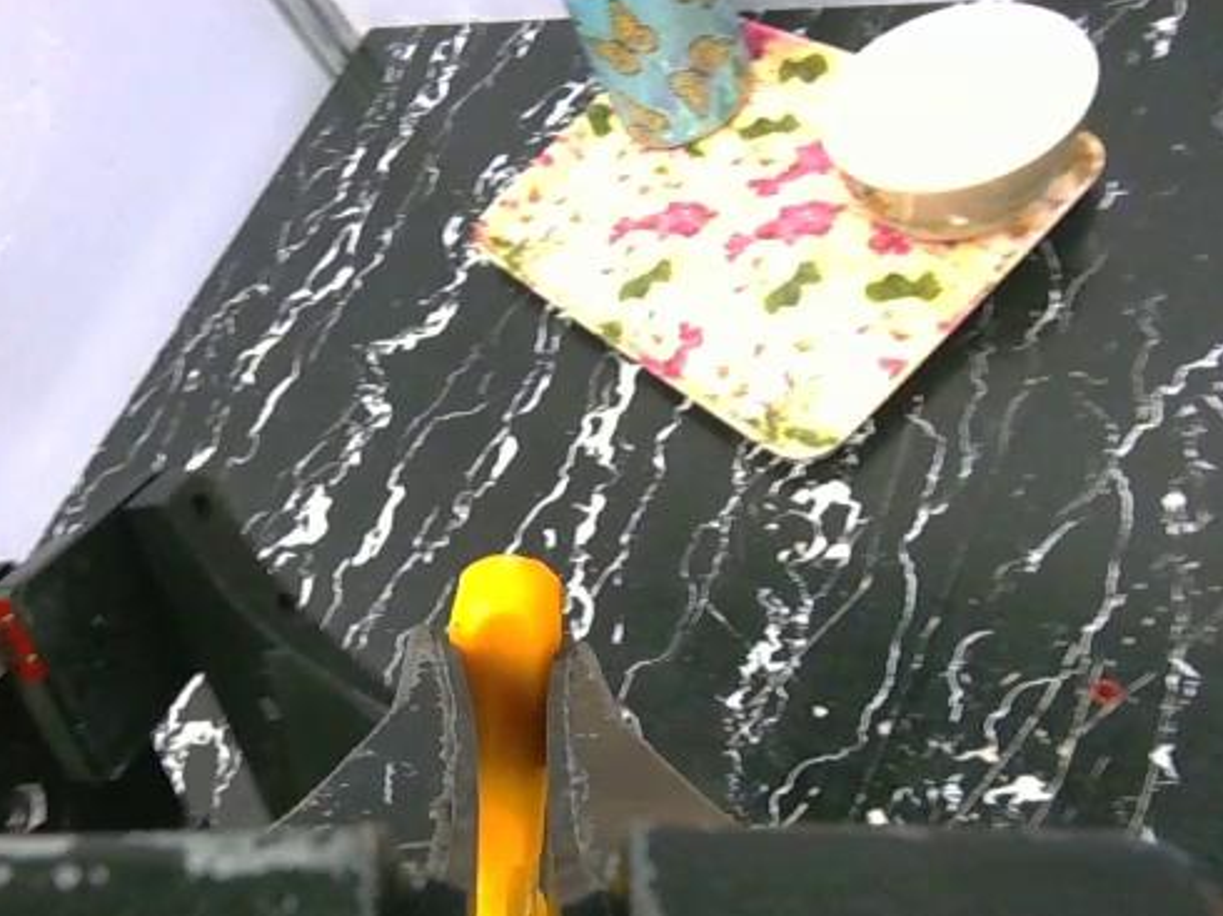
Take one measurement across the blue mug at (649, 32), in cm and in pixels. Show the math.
Real size ≈ 8.0 cm
Edge pixels: (587, 50), (731, 9)
Size in pixels = √((731 - 587)² + (50 - 9)²) = 150 px
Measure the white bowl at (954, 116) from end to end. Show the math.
Real size ≈ 11.6 cm
Edge pixels: (867, 204), (1056, 15)
Size in pixels = √((1056 - 867)² + (204 - 15)²) = 267 px
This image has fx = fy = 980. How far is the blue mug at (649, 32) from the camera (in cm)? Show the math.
Depth = focal length × real size / size in pixels = 980 × 8.0 / 150 = 52.3 cm
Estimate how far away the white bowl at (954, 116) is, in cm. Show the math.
Depth = focal length × real size / size in pixels = 980 × 11.6 / 267 = 42.6 cm
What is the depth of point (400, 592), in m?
0.54
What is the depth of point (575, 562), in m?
0.49
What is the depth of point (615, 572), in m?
0.48
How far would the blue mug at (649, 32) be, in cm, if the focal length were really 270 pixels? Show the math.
Depth = focal length × real size / size in pixels = 270 × 8.0 / 150 = 14.4 cm
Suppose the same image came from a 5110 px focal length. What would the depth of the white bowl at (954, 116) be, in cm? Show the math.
Depth = focal length × real size / size in pixels = 5110 × 11.6 / 267 = 222.0 cm
